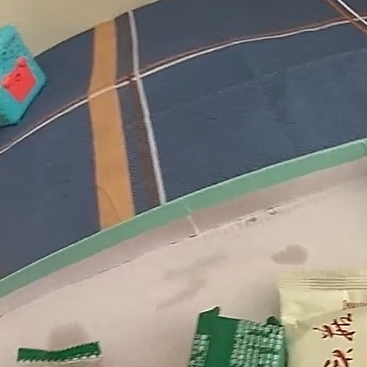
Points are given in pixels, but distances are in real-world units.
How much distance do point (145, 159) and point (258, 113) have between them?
0.08 meters

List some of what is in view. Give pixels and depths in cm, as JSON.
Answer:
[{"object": "cream packet", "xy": [345, 355], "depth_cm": 14.0}]

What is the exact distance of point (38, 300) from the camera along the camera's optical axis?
0.768 ft

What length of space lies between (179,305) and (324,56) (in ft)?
0.72

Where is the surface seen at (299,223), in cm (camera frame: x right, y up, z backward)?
(6.3, -2.1, -20.7)

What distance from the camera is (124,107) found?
31.7 centimetres

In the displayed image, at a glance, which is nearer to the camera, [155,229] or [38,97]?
[155,229]

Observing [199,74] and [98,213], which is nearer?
[98,213]

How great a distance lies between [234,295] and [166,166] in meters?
0.11

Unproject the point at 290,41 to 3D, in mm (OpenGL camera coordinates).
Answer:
(82, 124, -310)

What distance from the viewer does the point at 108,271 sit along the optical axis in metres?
0.23

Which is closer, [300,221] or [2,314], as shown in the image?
[300,221]

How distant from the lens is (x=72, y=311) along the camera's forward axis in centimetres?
22.0

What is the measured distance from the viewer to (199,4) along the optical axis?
0.40 meters

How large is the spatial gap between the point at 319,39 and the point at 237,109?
0.10 m

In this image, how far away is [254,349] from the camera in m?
0.15

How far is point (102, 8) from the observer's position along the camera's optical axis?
442 millimetres

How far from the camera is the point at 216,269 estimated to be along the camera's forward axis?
20.5 cm
